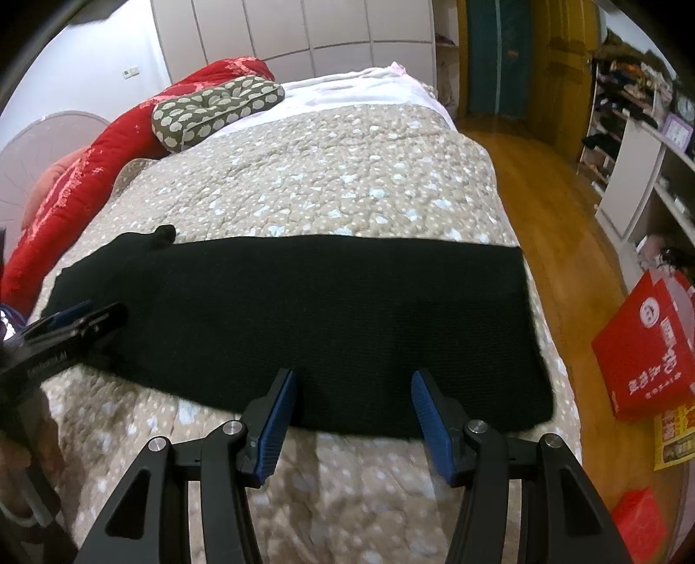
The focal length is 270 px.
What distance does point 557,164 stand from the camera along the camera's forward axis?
1.390m

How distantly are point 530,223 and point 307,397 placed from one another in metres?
1.307

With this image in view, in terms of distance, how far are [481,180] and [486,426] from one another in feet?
0.932

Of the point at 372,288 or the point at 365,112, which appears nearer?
the point at 372,288

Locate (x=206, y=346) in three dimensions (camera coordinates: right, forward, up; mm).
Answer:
(-88, 148, -24)

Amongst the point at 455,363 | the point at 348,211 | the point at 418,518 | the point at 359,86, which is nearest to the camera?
the point at 418,518

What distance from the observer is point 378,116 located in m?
0.335

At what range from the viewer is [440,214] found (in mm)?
207

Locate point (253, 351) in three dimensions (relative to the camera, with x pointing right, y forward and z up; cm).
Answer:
(-5.4, 14.2, -2.4)

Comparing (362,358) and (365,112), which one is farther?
(365,112)

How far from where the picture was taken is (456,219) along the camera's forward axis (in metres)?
0.204

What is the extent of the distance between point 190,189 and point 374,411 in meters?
0.398

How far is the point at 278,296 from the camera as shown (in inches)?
6.13

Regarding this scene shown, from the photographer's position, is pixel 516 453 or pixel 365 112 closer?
pixel 516 453

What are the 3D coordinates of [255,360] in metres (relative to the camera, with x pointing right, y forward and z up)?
(-0.051, 0.140, -0.029)

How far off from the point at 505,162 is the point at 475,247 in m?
1.807

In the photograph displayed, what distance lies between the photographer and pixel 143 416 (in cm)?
13.5

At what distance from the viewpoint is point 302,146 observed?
33.3cm

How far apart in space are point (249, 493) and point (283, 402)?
0.062 metres

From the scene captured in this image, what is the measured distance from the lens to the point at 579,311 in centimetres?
70.5

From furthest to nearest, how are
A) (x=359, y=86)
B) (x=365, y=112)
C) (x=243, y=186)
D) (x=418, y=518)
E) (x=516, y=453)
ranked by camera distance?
1. (x=359, y=86)
2. (x=365, y=112)
3. (x=243, y=186)
4. (x=418, y=518)
5. (x=516, y=453)

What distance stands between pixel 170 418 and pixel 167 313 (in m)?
0.074

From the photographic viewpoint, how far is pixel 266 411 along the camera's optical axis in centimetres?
8.6
